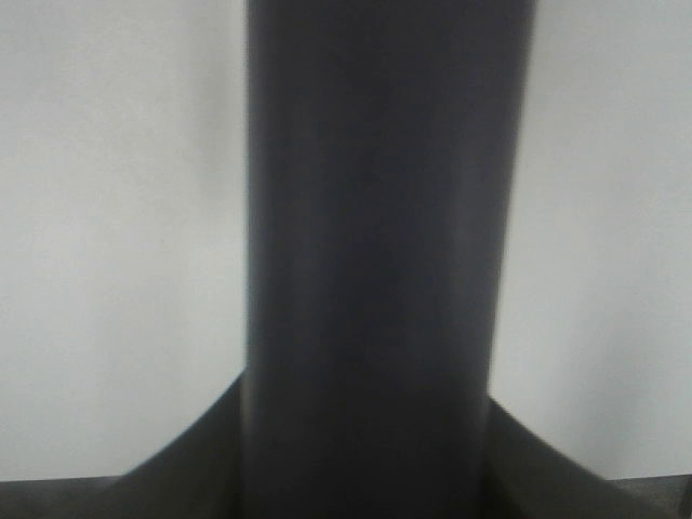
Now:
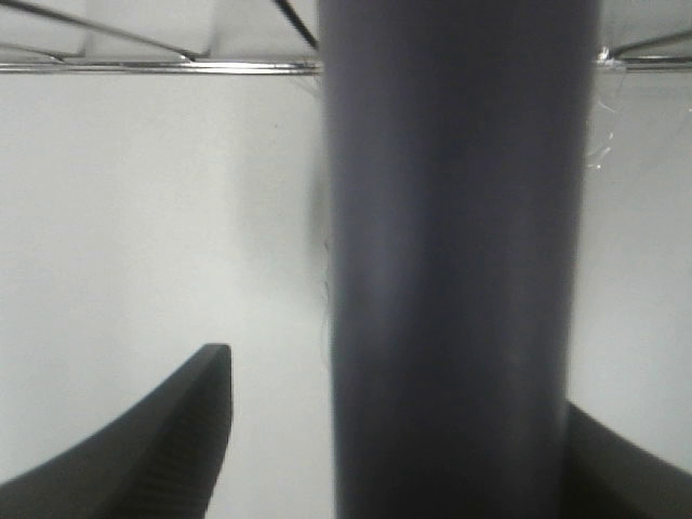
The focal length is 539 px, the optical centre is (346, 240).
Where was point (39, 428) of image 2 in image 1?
out of view
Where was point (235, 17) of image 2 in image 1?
out of view
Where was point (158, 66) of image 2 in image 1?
out of view
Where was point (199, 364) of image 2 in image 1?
on the gripper
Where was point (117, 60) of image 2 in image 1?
out of view
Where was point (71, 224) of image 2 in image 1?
out of view
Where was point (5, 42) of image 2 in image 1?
out of view
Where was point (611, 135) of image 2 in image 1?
out of view
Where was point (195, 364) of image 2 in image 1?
on the gripper
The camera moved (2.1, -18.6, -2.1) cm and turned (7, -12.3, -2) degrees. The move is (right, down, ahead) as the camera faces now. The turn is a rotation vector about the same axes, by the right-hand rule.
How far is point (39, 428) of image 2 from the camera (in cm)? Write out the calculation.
Same point in image 1: out of view, so can't triangulate
Depth ≈ 20.4 cm
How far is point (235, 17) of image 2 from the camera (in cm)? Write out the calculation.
Same point in image 1: out of view, so can't triangulate
Depth ≈ 15.4 cm
